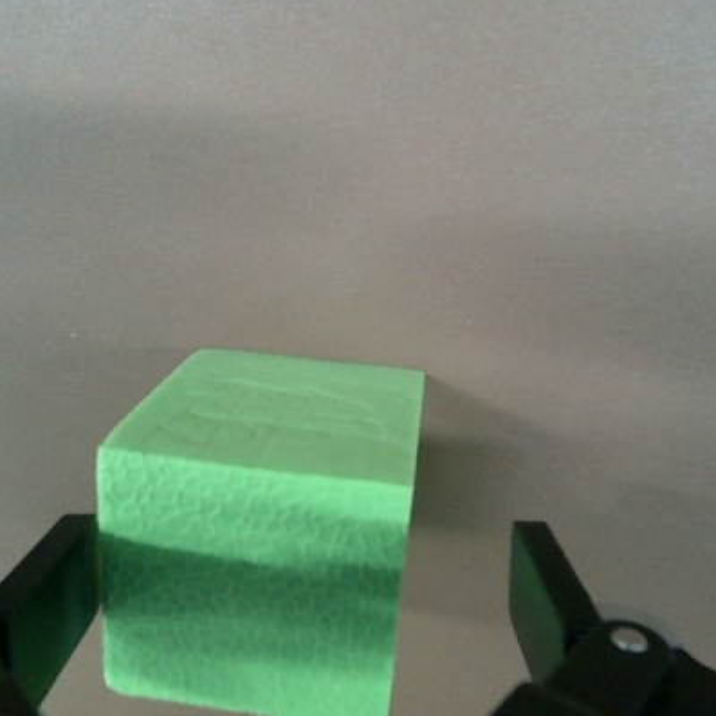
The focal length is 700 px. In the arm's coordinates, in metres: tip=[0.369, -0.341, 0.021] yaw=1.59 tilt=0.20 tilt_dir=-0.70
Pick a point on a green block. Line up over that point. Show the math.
Green block: pixel (264, 543)
Where the gripper would land: (306, 555)
Offset right in the image: about -0.002 m
Offset up in the image: about 0.022 m
Image right, in the arm's axes = (cos(yaw), sin(yaw)) = (cos(1.59), sin(1.59)) = (-0.019, 1.000)
Image up, in the arm's axes = (-sin(yaw), cos(yaw)) = (-1.000, -0.019)
Move = offset right * image right + offset up * image up = -0.002 * (-0.019, 1.000) + 0.022 * (-1.000, -0.019) = (-0.022, -0.002) m
New position = tip + move = (0.369, -0.341) + (-0.022, -0.002) = (0.347, -0.343) m
Distance to move = sqrt((-0.022)^2 + (-0.002)^2) = 0.022 m
Lined up before moving (within 0.02 m)? 0.022 >= 0.02, so no
